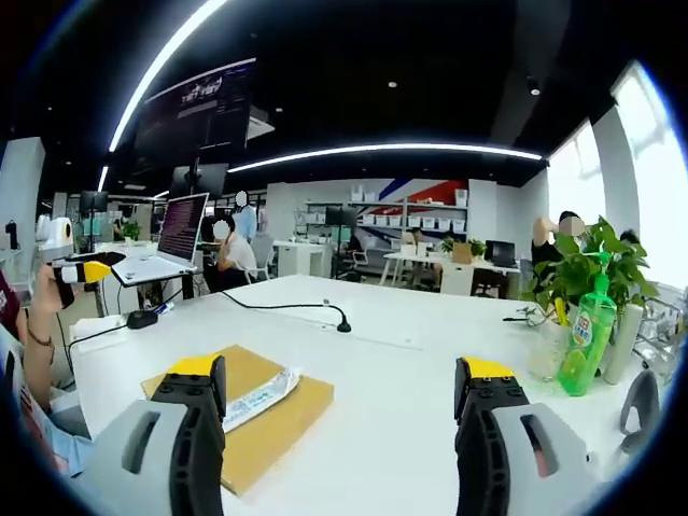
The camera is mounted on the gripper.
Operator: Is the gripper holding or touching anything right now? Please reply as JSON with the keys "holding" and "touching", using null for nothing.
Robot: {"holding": null, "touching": null}
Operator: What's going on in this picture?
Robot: Two gripper fingers with yellow tips hover over a white table with a flat tan block, a white packet, a green pump bottle and a leafy plant, while people sit and stand around the office behind it.
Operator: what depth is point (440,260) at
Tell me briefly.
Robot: Somewhere near 275.0 cm.
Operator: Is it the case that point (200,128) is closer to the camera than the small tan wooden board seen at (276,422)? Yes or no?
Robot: no
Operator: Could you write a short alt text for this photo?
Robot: A wide-angle view from a gripper over a white table in a busy open-plan office.
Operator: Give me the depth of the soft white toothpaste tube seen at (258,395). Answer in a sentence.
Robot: It's roughly 23.2 cm from the lens.
